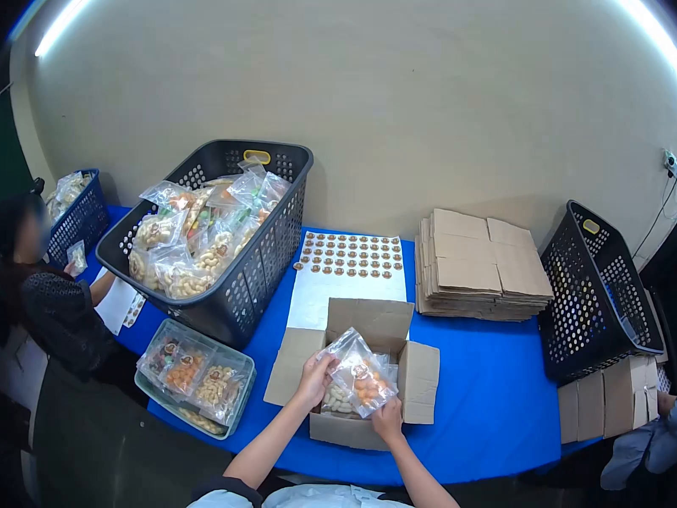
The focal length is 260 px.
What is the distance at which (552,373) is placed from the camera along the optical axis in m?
0.526

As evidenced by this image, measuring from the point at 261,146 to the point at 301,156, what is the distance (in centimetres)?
15.2

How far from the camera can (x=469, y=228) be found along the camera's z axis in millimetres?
773

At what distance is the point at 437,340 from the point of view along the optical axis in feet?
2.238

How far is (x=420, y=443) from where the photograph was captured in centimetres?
46.9

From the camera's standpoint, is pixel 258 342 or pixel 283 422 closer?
pixel 283 422

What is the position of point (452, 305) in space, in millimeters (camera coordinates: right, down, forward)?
(325, 148, 685)

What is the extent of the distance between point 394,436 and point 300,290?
51.5 cm

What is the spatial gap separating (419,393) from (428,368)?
7.0 cm

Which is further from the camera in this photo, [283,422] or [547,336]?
[547,336]

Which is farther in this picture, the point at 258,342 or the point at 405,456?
the point at 258,342

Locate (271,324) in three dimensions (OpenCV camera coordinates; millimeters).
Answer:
(-195, 202, 718)

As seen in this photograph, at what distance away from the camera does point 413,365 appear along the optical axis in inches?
21.12

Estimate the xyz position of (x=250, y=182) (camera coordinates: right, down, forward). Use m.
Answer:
(-0.239, -0.195, 0.659)

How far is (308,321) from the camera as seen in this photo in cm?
72.7

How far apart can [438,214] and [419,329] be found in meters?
0.377

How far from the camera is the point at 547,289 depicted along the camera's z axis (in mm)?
590

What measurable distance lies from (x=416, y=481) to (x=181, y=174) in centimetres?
101.0

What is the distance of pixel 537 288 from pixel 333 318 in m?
0.602

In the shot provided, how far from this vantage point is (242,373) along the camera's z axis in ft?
1.801

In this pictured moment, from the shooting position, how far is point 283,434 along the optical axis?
37.0cm
